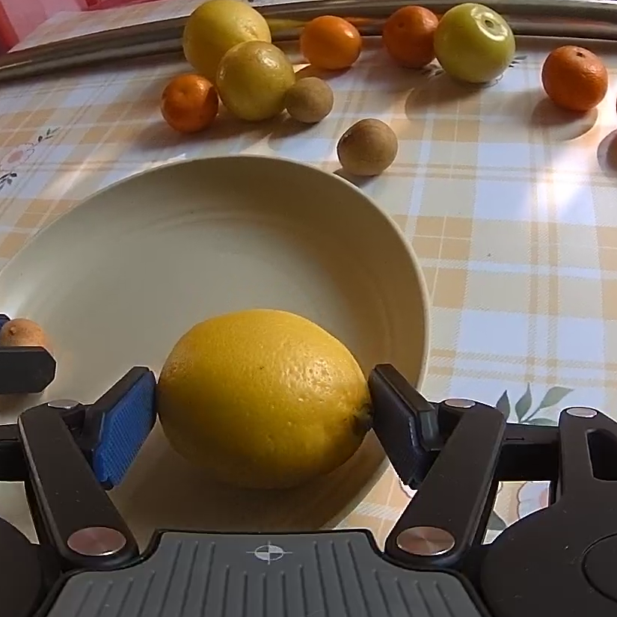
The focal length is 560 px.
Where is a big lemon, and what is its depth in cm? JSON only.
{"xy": [265, 401], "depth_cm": 11.5}
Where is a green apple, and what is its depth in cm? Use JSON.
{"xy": [473, 40], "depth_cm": 27.4}
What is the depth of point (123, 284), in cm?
25.3
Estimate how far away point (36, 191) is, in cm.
34.4
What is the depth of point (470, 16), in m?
0.277
